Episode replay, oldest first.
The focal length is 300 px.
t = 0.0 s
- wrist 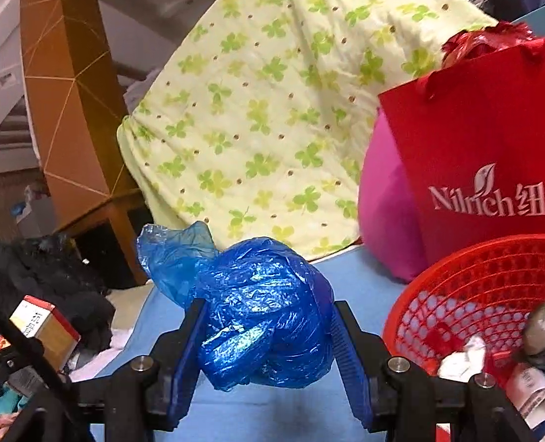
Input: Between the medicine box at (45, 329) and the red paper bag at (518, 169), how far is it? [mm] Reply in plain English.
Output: The red paper bag at (518, 169) and the medicine box at (45, 329) are 450 millimeters apart.
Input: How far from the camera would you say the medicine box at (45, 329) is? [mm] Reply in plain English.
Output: The range from the camera to the medicine box at (45, 329) is 178 millimeters.
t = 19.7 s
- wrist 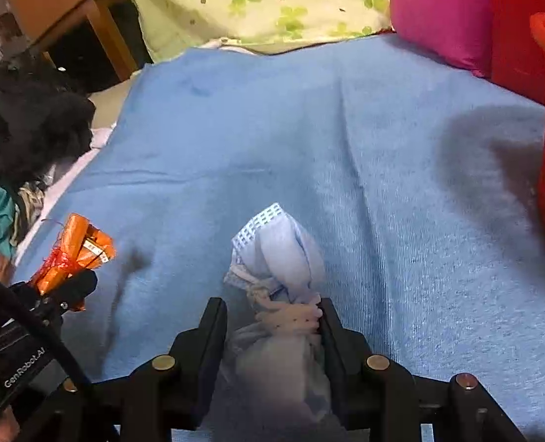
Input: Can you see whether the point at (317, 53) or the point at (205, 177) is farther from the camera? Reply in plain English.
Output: Between the point at (317, 53) and the point at (205, 177), the greater distance from the camera belongs to the point at (317, 53).
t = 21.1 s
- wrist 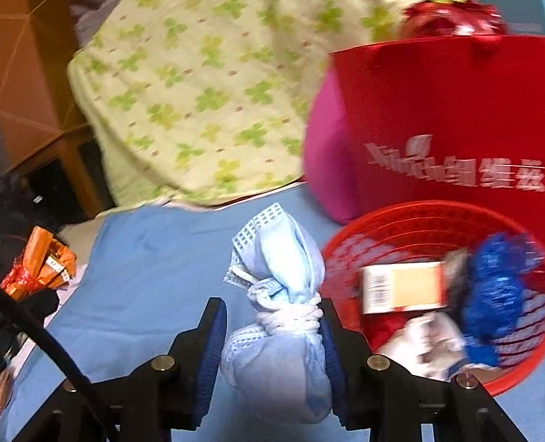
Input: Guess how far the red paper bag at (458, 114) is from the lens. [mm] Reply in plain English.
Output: Along the camera's viewing axis, the red paper bag at (458, 114) is 263 millimeters out.
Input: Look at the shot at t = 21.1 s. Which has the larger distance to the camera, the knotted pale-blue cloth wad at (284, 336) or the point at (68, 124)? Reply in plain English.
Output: Depth comparison of the knotted pale-blue cloth wad at (284, 336) and the point at (68, 124): the farther is the point at (68, 124).
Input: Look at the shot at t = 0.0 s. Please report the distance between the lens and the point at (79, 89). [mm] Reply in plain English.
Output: The distance between the lens and the point at (79, 89) is 1039 millimeters.
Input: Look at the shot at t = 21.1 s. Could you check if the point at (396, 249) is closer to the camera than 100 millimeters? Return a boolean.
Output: false
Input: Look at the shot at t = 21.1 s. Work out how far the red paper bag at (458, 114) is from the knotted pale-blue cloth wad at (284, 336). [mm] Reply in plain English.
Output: Taking depth into account, the red paper bag at (458, 114) and the knotted pale-blue cloth wad at (284, 336) are 294 millimeters apart.
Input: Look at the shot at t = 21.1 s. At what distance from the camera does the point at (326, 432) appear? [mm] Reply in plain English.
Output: The point at (326, 432) sits 252 millimeters from the camera.
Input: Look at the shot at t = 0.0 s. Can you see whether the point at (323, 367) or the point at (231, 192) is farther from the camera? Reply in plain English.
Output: Comparing how far the point at (323, 367) and the point at (231, 192) are from the camera, the farther is the point at (231, 192).
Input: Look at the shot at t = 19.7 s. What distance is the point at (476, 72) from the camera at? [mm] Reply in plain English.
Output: Along the camera's viewing axis, the point at (476, 72) is 333 millimeters out.
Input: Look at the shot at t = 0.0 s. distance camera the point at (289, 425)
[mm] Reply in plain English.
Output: The distance from the camera to the point at (289, 425) is 298 millimeters.
